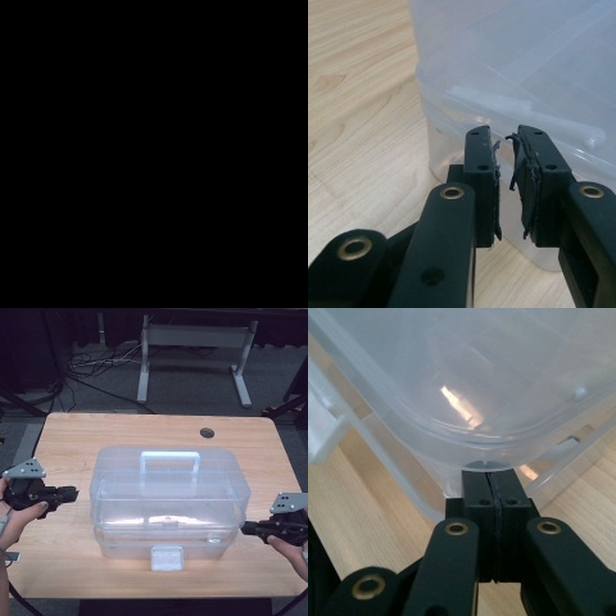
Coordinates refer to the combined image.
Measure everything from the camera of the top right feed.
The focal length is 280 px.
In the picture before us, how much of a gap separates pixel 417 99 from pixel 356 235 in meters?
0.29

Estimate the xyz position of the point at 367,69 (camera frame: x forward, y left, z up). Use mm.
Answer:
(356, 117, 105)

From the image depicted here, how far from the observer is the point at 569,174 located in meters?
0.08

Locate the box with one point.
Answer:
(608, 82)

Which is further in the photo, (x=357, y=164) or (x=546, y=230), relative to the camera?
(x=357, y=164)

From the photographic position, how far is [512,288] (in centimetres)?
23.2

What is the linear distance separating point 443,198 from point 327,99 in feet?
0.98

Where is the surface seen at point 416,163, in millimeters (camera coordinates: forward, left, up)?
(289, 46, -10)

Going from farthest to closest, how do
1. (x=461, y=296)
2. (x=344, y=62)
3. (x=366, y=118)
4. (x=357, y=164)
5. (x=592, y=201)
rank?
(x=344, y=62), (x=366, y=118), (x=357, y=164), (x=592, y=201), (x=461, y=296)

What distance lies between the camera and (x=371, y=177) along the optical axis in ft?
0.91

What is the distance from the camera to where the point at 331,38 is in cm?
38.2

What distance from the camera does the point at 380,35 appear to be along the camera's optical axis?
0.40 meters

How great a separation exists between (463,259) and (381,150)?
0.834ft

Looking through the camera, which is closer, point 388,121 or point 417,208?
point 417,208

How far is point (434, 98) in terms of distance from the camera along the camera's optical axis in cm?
19.8

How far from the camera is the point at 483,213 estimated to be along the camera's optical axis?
0.279 feet

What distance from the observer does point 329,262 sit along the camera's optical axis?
5.8cm

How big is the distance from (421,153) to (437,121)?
0.10 meters
